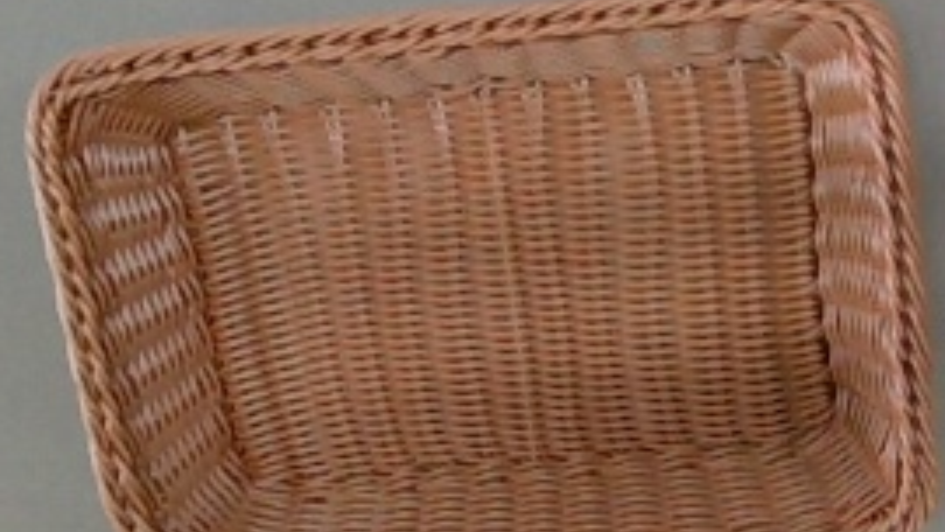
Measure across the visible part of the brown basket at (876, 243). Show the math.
Actual size ≈ 34.3 cm
Edge pixels: (68, 347), (922, 261)
Apparent size = √((922 - 68)² + (347 - 261)²) = 858 px
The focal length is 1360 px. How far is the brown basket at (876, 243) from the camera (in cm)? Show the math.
Distance from the camera = focal length × actual size / apparent size = 1360 × 34.3 / 858 = 54.4 cm
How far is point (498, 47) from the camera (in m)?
0.526
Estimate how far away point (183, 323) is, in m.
0.589
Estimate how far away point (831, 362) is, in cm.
59.5
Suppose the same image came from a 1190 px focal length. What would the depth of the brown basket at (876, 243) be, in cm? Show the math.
Distance from the camera = focal length × actual size / apparent size = 1190 × 34.3 / 858 = 47.6 cm
